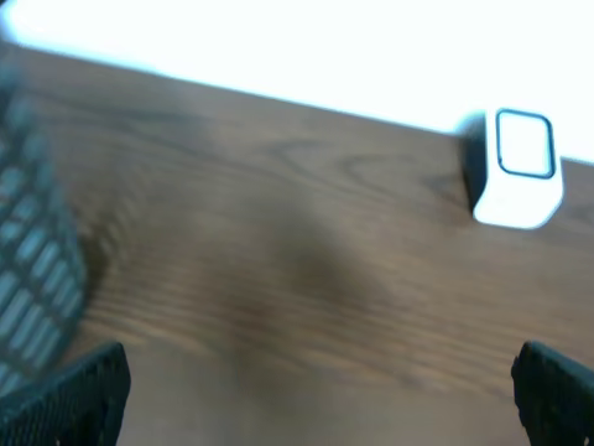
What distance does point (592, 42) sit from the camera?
1.401 ft

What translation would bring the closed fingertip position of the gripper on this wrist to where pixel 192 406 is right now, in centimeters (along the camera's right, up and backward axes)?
(-8.7, -11.2, -22.8)

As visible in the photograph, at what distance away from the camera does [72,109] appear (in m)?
0.493

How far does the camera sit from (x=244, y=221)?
43.0 cm

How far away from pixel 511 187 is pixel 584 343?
0.177m

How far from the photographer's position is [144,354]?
1.121ft

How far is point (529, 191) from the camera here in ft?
1.399

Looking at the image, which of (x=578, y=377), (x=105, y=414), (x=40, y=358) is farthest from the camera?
(x=40, y=358)

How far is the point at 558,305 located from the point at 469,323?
0.113 metres

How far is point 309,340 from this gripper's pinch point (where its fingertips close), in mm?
280

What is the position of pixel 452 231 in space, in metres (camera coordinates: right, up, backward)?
(0.181, -0.009, -0.458)

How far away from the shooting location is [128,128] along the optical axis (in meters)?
0.486

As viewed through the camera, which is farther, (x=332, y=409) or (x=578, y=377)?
(x=332, y=409)

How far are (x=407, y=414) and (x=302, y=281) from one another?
151 millimetres

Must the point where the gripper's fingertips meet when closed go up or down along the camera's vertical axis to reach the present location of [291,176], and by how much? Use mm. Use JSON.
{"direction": "up", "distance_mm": 88}

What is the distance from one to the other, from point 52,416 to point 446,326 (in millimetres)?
372

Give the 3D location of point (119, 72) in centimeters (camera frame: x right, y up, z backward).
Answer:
(-23.4, 19.9, -54.1)

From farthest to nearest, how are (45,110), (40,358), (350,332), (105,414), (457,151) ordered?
(457,151) > (45,110) > (350,332) > (40,358) > (105,414)

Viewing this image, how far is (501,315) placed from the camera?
40.2 centimetres

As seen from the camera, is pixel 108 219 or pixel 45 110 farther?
pixel 45 110

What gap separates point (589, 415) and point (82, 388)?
0.310 ft

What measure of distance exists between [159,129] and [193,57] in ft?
0.364

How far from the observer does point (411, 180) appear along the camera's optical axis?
0.495 meters

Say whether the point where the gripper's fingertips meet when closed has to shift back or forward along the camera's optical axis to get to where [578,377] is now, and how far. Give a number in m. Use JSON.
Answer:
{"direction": "back", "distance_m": 0.026}

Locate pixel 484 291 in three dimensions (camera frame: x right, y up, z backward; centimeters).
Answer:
(19.9, -7.3, -41.5)

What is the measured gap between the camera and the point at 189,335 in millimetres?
355

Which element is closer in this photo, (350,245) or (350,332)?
(350,332)
